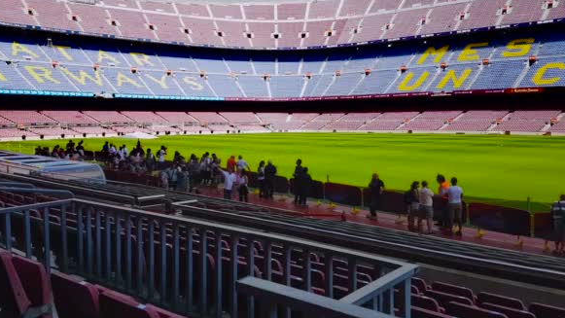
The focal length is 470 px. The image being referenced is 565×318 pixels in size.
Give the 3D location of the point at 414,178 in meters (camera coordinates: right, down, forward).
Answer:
(6.40, 0.94, 22.53)

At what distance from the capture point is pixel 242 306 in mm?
4618

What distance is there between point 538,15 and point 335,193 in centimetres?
5506

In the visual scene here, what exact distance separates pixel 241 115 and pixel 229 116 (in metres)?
2.11

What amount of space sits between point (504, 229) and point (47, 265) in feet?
36.5

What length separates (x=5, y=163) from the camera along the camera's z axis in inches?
611

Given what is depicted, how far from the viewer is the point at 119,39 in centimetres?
6885

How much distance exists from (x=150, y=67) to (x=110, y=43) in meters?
7.08

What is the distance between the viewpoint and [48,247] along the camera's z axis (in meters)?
6.03

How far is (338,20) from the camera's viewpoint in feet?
262

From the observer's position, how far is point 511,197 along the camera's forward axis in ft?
59.0

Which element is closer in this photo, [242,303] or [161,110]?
[242,303]

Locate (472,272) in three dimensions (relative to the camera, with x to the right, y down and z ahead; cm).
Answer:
(219, 131, 536)

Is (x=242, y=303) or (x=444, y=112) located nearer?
(x=242, y=303)

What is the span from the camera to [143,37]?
7039 cm

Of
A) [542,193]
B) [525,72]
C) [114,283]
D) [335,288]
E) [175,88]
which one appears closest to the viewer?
[335,288]

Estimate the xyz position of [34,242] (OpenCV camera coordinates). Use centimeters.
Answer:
(-382, 129, 722)

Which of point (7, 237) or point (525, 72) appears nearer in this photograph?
point (7, 237)

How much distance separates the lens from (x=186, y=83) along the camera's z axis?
2770 inches

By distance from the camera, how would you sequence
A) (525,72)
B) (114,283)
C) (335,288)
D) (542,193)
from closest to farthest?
(335,288), (114,283), (542,193), (525,72)

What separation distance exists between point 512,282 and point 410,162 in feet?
74.6

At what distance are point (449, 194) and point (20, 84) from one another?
54.8 meters

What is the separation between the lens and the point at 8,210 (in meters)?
5.82
